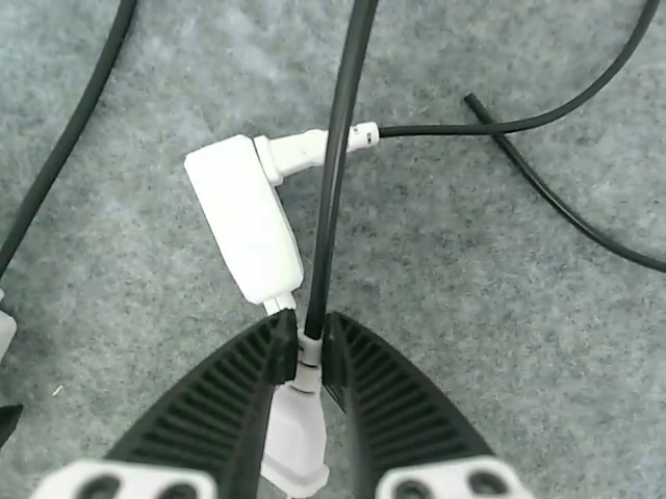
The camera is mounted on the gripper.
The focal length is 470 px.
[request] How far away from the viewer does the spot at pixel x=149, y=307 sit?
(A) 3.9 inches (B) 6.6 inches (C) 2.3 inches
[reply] B
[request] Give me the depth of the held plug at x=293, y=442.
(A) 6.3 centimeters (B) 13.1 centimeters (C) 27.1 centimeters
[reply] B
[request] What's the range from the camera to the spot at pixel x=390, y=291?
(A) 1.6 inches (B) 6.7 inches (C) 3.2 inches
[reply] B
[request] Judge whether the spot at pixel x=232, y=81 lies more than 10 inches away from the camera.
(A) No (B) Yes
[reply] A
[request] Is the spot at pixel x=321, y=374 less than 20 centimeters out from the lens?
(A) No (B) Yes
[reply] B
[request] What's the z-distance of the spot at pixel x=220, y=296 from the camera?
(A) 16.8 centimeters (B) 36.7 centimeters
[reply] A
